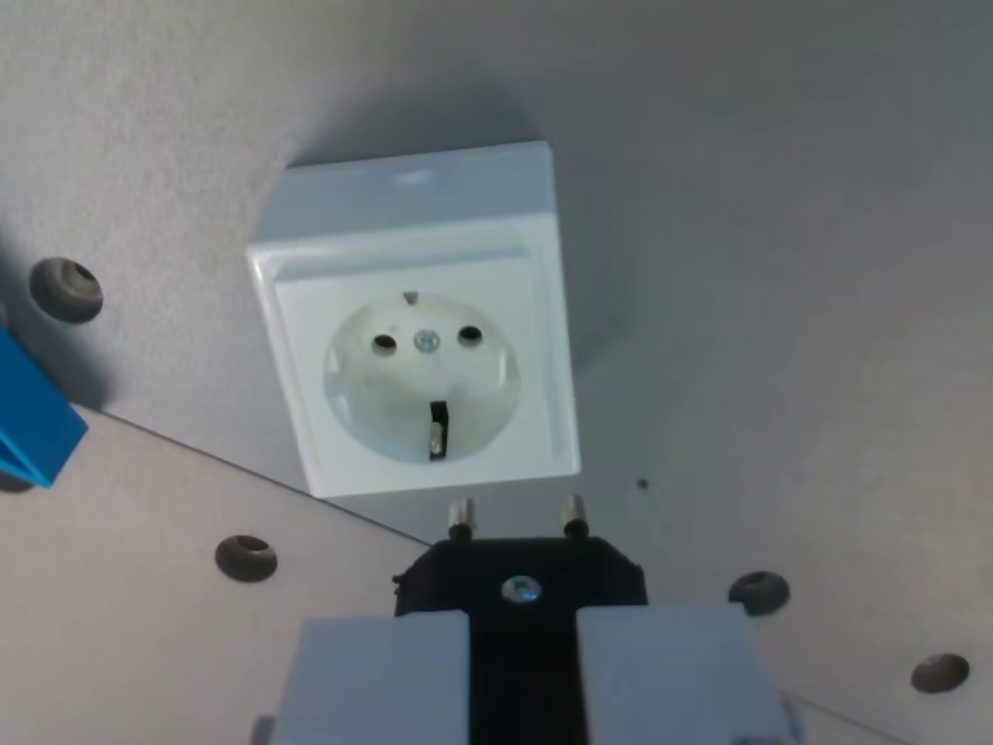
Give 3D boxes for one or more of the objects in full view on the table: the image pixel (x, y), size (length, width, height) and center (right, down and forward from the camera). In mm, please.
white power socket: [413, 306]; [60, 59, 52]; [-15, -14, 211] mm

